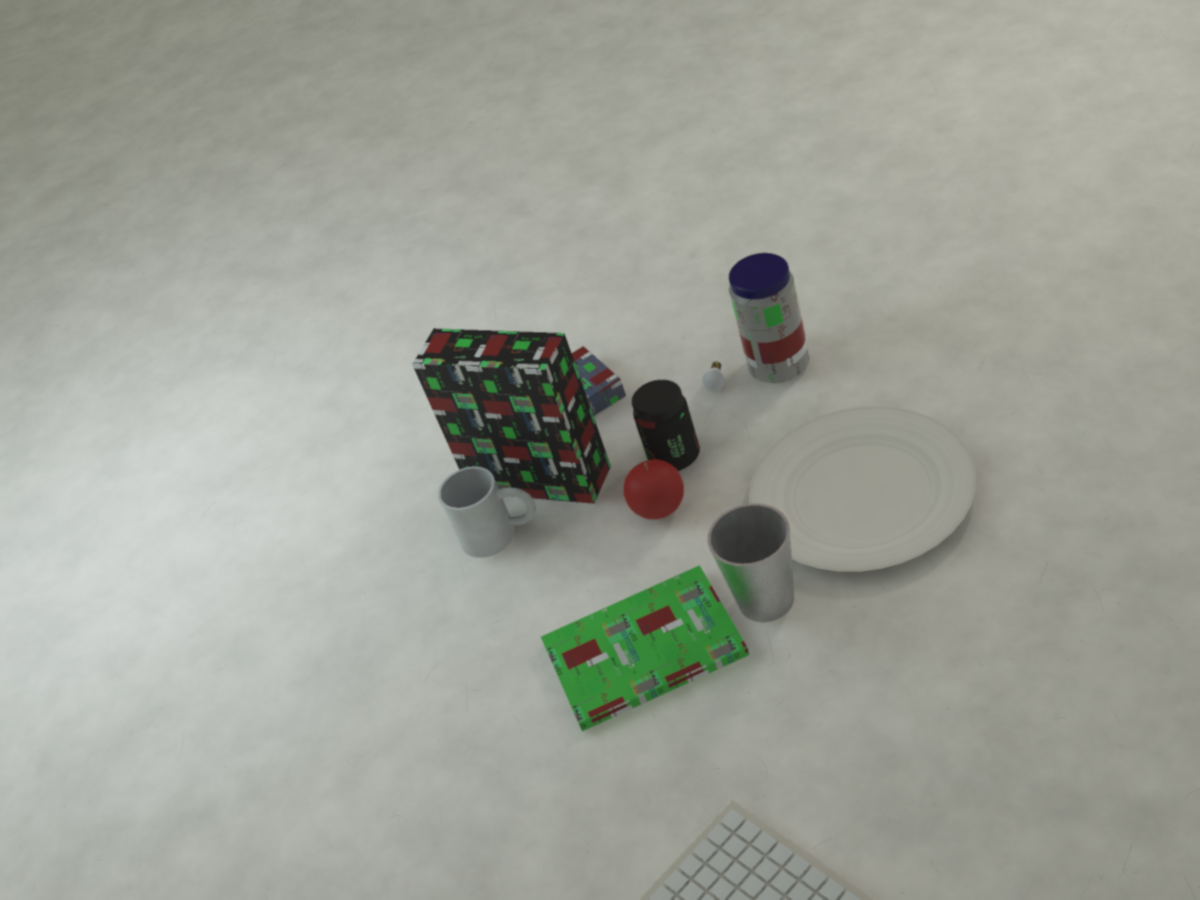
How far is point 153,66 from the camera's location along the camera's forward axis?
282.2 cm

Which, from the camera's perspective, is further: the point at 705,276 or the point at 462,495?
the point at 705,276

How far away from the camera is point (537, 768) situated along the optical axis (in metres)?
1.45

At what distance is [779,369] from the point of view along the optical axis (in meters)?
1.74

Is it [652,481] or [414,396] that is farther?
[414,396]

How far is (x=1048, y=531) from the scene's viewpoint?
59.22 inches

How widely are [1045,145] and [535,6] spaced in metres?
1.02

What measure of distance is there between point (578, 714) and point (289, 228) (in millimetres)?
1107

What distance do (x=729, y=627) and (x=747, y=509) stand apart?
12.1 cm

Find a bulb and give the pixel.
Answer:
(713, 378)

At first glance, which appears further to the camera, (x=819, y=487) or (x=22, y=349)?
(x=22, y=349)

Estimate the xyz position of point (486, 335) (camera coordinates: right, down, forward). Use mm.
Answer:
(-123, -124, 1622)

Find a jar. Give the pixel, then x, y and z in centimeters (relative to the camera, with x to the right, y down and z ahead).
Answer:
(768, 317), at (19.0, -15.0, 168.6)

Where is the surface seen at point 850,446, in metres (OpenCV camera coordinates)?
(0.277, -0.004, 1.651)

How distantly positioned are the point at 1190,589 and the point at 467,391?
75.9 cm

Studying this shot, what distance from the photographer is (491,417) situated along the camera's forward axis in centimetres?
164.1

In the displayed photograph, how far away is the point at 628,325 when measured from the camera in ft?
6.26

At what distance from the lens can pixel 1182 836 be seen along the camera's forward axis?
124.2 centimetres

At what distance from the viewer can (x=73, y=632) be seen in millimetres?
1759
